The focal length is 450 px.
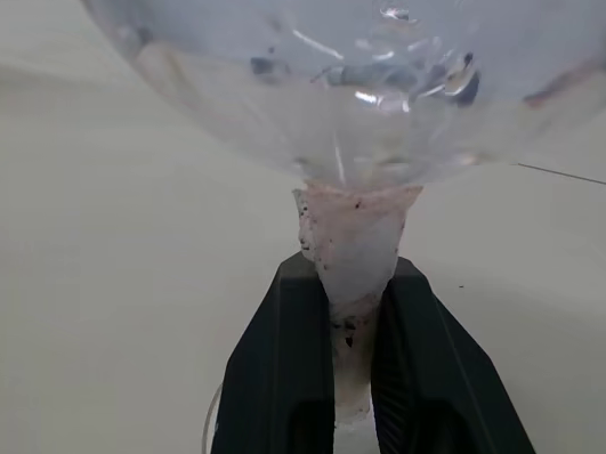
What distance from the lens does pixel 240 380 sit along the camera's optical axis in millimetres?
62

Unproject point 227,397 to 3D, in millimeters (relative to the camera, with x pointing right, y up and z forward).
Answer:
(-10, -23, 61)

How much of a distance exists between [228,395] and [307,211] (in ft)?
0.10

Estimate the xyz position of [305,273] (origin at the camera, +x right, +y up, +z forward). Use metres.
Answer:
(0.000, -0.008, 0.077)

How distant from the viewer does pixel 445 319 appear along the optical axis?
0.07 meters

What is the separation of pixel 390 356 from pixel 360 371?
0.01 metres

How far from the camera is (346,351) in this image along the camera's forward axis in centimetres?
7.8

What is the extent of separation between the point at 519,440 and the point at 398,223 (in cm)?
3.4

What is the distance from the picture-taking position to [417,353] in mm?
65

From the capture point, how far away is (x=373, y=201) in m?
0.07

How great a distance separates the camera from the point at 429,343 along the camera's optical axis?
0.217 feet

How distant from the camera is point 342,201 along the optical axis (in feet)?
0.22

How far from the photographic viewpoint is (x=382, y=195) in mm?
66

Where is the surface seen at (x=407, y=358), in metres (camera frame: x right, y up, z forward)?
(0.015, -0.019, 0.064)

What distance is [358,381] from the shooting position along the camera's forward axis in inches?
3.19
